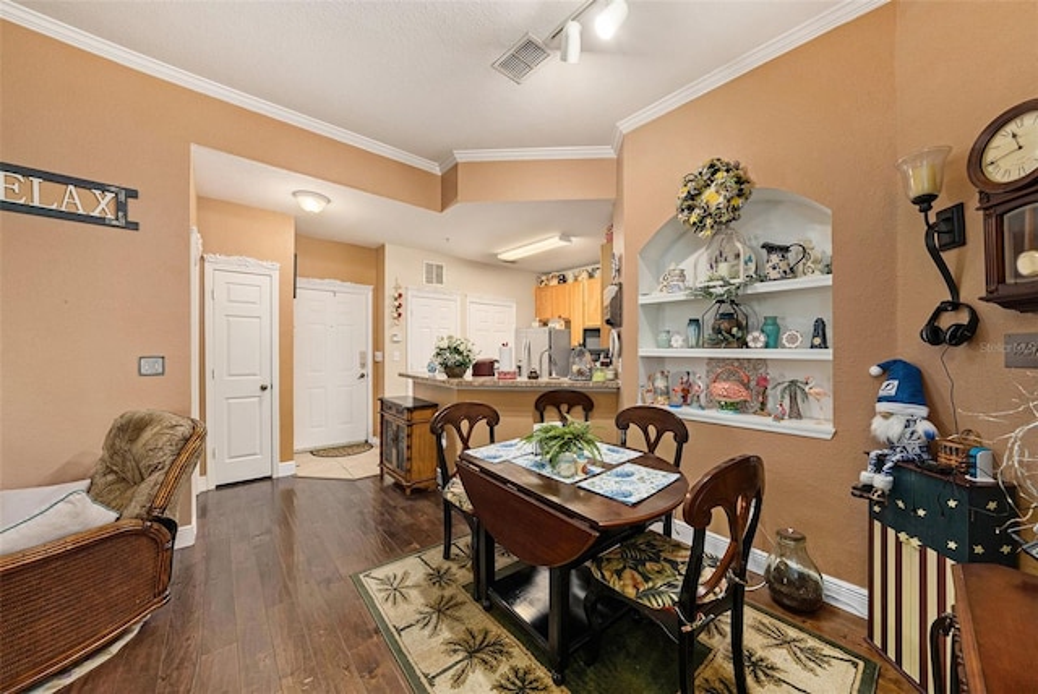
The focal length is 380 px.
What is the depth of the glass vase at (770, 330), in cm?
222.9
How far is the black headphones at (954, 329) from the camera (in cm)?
153.5
